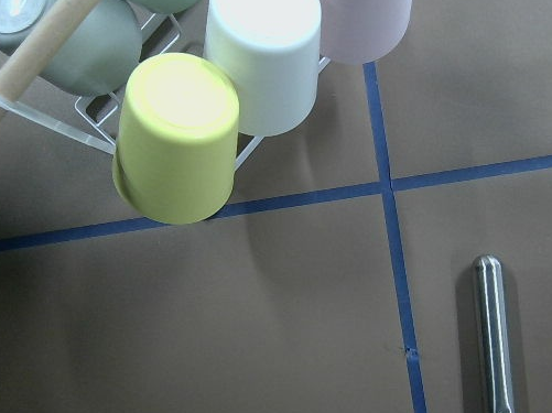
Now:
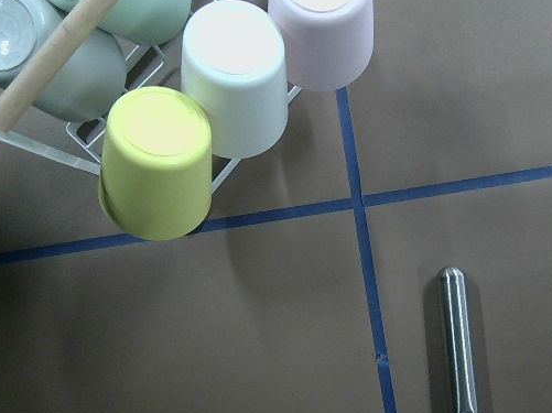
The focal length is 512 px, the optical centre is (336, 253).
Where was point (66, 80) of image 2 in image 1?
[78, 48]
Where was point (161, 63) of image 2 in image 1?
[177, 36]
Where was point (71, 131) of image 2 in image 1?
[80, 108]
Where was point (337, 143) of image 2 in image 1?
[365, 123]
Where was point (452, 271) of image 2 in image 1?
[488, 260]
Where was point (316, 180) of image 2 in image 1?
[342, 162]
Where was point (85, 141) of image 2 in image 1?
[95, 119]
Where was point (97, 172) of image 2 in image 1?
[110, 150]
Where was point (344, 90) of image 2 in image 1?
[372, 66]
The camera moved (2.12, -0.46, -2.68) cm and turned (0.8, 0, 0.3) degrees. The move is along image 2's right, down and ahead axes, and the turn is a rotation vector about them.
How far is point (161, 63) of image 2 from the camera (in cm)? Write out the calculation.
In image 1: (177, 36)
Lens distortion: small
With the camera's turn undone = (177, 36) rotated by (-0.8, 0, -0.3) degrees = (177, 45)
Disparity in y = 45 - 63 = -18 px
Pixels from centre = 45 - 253 = -208 px
Depth = (focal length * move down - pixels from centre * move ahead) / disparity = (512 * (-0.46) - (-208) * (-2.68)) / (-18) = (-235.52 - 557.44) / (-18) = -792.96 / (-18) = 44.1 cm
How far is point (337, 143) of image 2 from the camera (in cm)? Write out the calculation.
In image 1: (365, 123)
Lens distortion: small
With the camera's turn undone = (365, 123) rotated by (-0.8, 0, -0.3) degrees = (364, 130)
Disparity in x = 364 - 337 = 27 px
Pixels from centre = 364 - 336 = 28 px
Depth = (focal length * move right - pixels from centre * move ahead) / disparity = (512 * 2.12 - 28 * (-2.68)) / 27 = (1085.44 - (-75.04)) / 27 = 1160.48 / 27 = 43.0 cm
